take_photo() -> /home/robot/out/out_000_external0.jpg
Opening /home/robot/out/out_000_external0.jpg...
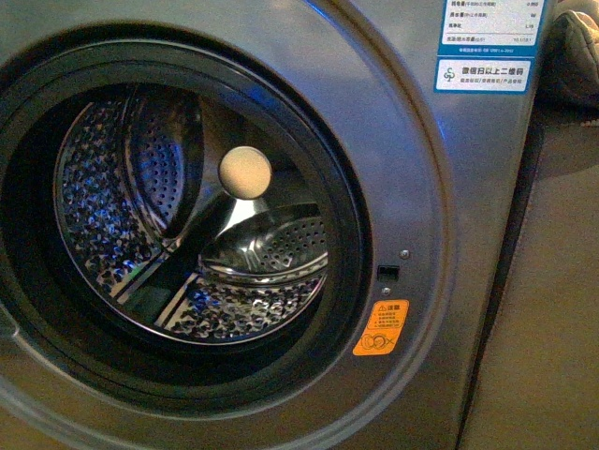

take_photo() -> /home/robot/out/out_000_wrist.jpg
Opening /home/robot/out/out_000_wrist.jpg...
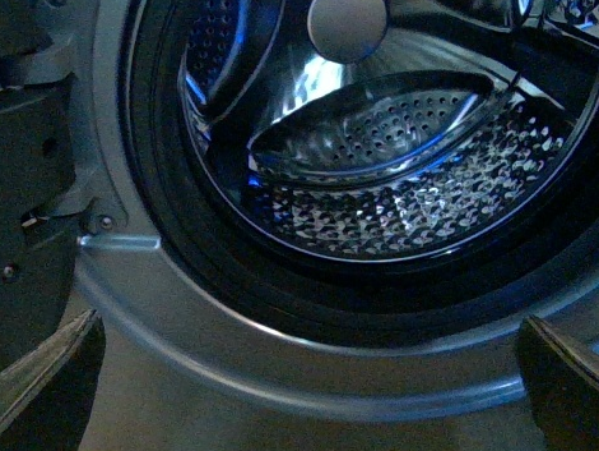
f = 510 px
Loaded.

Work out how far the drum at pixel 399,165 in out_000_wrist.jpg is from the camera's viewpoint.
about 80.7 centimeters
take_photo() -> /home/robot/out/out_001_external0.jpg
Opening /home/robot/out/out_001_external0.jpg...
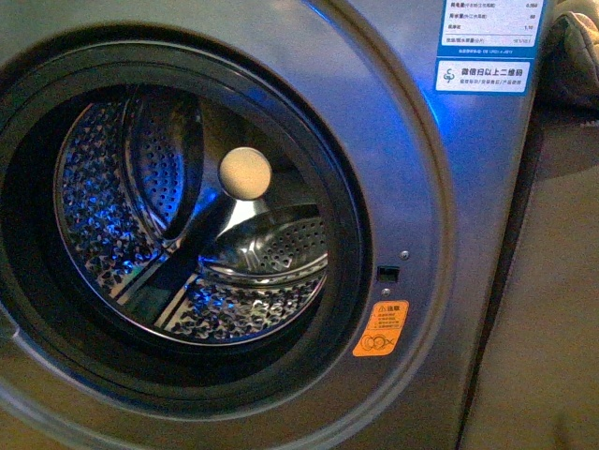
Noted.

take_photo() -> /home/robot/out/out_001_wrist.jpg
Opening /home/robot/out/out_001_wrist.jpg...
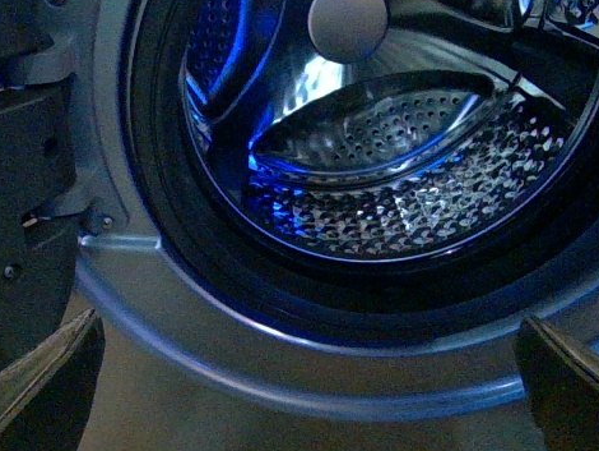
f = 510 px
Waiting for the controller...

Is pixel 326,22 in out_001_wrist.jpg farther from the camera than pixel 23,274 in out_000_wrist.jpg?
yes
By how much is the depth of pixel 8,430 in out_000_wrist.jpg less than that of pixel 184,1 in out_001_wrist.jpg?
21.4 centimeters
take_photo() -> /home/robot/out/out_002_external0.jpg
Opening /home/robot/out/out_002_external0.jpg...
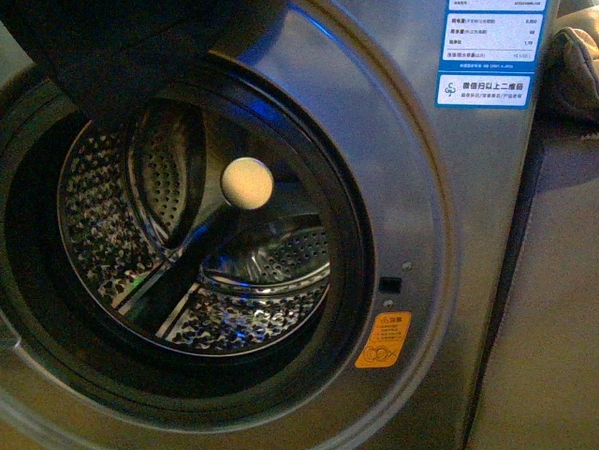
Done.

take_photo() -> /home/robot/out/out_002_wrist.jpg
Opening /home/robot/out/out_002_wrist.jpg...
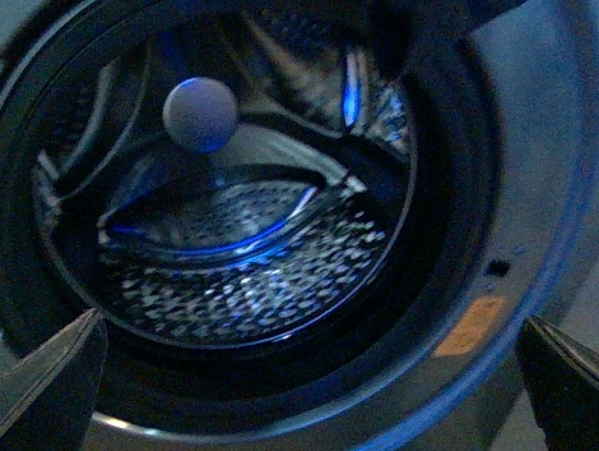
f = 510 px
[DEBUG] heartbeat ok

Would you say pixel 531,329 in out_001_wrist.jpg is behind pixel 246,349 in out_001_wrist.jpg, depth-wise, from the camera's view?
no
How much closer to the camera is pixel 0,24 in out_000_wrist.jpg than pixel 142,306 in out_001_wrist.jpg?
15.4 centimeters
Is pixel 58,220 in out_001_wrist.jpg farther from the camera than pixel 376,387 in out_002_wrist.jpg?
no
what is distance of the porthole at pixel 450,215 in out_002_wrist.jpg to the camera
about 40.8 centimeters
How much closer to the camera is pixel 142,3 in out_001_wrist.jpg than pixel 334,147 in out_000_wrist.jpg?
52.5 centimeters
